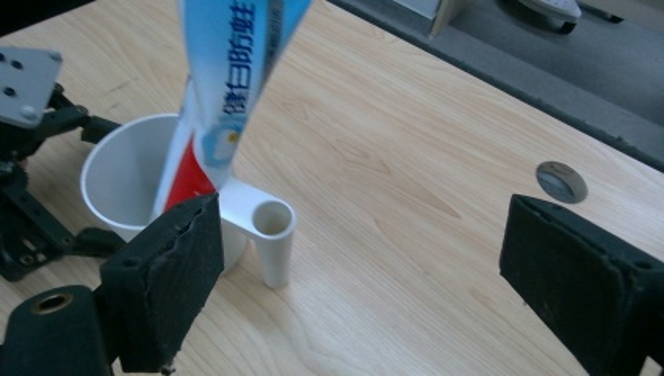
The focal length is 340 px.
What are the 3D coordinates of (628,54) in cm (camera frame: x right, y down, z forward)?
(130.7, -58.7, 148.7)

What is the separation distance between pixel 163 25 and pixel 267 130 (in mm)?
204

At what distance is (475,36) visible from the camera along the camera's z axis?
1.454 m

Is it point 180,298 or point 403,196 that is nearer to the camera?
point 180,298

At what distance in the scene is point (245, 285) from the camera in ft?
0.805

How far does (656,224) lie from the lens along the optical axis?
0.306 metres

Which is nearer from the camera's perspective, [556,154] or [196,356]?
[196,356]

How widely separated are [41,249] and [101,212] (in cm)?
6.9

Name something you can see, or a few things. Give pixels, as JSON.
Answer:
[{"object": "hollow tubular handle", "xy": [273, 227]}]

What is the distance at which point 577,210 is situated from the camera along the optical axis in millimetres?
308

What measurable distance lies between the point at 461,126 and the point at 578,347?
310mm

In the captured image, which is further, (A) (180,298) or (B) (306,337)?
(B) (306,337)

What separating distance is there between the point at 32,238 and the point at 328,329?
0.191 metres

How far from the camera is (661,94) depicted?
53.21 inches

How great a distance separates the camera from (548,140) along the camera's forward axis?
352 millimetres

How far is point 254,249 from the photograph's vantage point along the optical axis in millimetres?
259

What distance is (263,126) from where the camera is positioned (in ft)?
1.075

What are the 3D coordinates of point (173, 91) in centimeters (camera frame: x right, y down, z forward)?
(-15.9, -9.7, 34.1)
